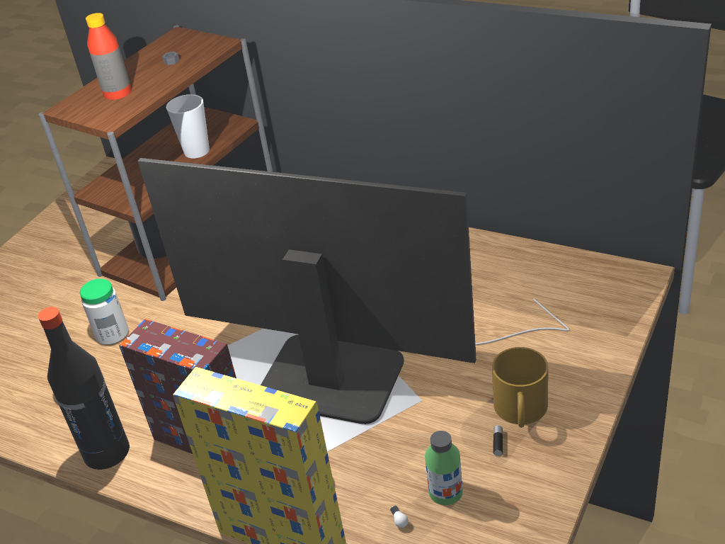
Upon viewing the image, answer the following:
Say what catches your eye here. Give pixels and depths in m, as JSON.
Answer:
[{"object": "bottle", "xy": [443, 469], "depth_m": 1.391}, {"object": "jar", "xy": [103, 311], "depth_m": 1.750}]

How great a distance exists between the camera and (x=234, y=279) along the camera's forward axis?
1.587 m

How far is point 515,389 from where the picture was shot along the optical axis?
4.912 feet

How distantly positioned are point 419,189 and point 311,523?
0.473m

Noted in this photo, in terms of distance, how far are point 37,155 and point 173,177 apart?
2.652 m

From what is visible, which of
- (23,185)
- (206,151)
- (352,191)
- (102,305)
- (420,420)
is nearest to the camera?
(352,191)

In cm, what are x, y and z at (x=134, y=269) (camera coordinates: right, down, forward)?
(-45.1, -0.5, 194.9)

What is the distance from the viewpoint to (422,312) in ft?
4.888

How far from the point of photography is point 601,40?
159.5 cm

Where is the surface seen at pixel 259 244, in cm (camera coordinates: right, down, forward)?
(-15.9, -4.3, 151.6)

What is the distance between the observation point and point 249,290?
159.1cm

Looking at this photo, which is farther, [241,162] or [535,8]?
[241,162]

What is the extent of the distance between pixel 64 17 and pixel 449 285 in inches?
46.35

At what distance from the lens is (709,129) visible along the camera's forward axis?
105.76 inches

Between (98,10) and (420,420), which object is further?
(98,10)

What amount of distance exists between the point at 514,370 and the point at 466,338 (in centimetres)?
13.9

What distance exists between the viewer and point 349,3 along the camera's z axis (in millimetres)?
1770

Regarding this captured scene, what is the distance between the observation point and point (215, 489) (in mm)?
1371
